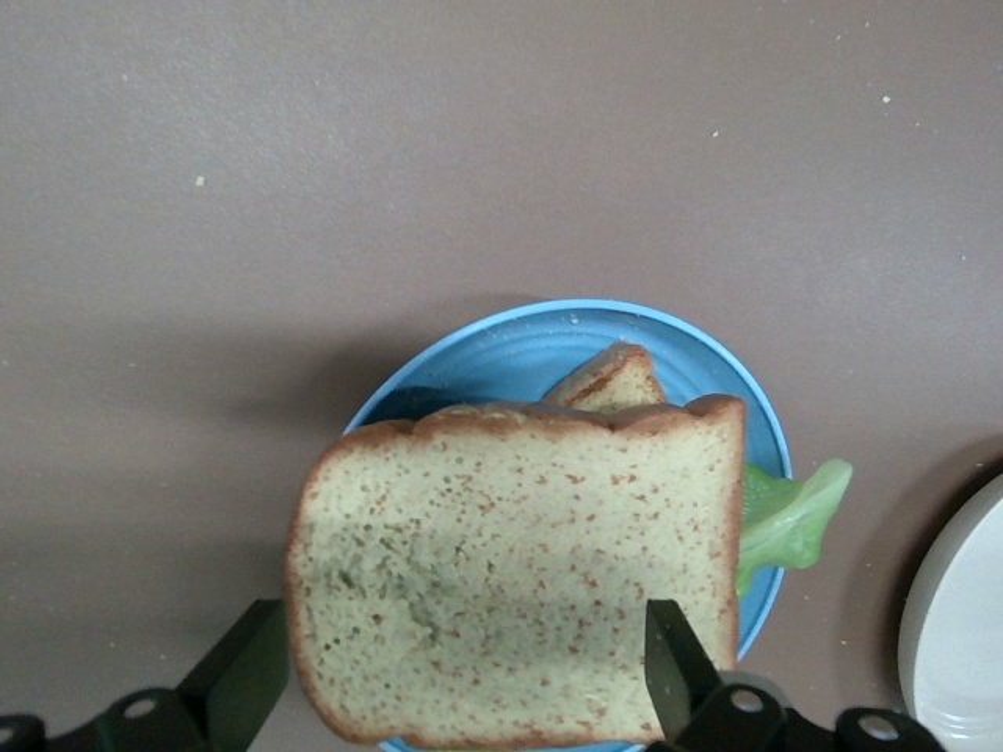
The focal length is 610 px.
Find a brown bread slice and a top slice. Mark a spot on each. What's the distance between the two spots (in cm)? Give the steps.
Brown bread slice: pixel (517, 572), depth ~ 18.3 cm
Top slice: pixel (466, 682), depth ~ 18.9 cm
Offset in the image plane ~ 4.0 cm
Depth offset = 18.9 - 18.3 = 0.6 cm
Distance = sqrt(offset in the image plane**2 + depth offset**2) = sqrt(4.0**2 + 0.6**2) = 4.0 cm
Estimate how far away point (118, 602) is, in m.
0.215
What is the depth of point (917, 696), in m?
0.312
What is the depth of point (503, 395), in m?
0.230
